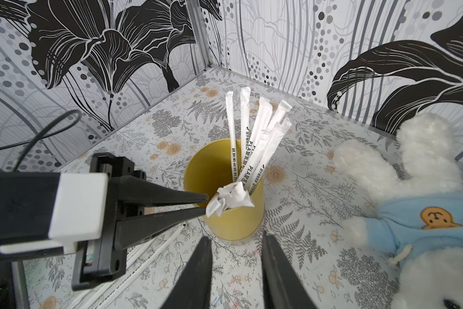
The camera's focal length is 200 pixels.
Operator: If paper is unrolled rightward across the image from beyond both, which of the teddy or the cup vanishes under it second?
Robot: the teddy
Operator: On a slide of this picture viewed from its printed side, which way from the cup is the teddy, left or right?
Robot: right
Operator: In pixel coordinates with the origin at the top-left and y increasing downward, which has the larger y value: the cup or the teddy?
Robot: the teddy
